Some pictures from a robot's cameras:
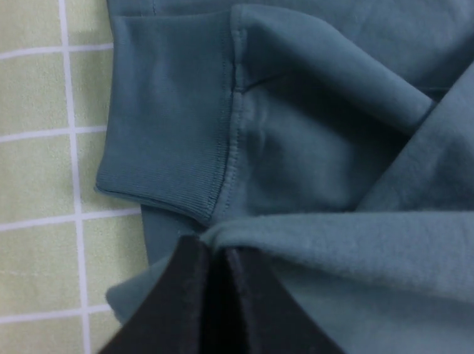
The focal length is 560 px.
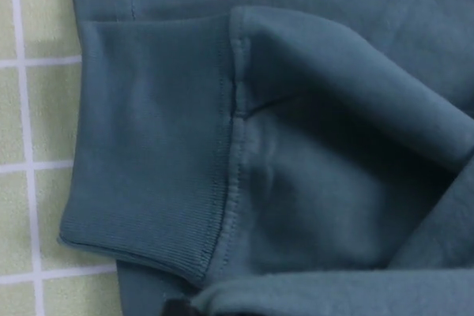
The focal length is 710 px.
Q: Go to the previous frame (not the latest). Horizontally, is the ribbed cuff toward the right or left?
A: Left.
